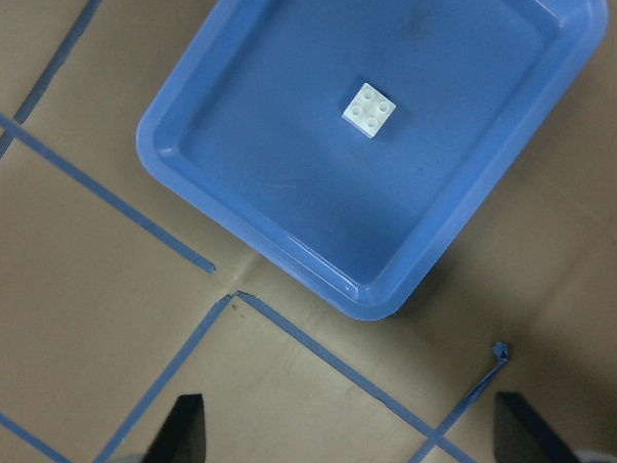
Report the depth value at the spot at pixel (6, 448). 46.1 cm.
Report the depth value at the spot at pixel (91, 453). 45.9 cm.
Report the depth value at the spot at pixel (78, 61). 41.5 cm.
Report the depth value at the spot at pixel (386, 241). 42.9 cm.
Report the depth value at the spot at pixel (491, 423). 44.8 cm.
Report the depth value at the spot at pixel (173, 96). 38.4 cm.
